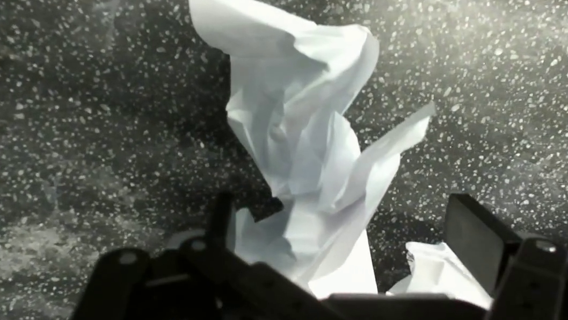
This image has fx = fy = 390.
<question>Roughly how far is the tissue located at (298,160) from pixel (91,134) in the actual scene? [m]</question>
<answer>Somewhere around 0.099 m.</answer>
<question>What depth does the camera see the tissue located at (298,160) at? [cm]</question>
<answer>Roughly 15.2 cm.</answer>
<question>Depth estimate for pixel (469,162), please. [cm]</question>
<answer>It's roughly 21.6 cm from the lens.</answer>
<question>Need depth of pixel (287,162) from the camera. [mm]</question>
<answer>154 mm, roughly.</answer>
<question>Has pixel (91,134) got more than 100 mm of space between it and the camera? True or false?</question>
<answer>True.</answer>
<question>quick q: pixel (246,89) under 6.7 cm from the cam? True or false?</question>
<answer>False.</answer>
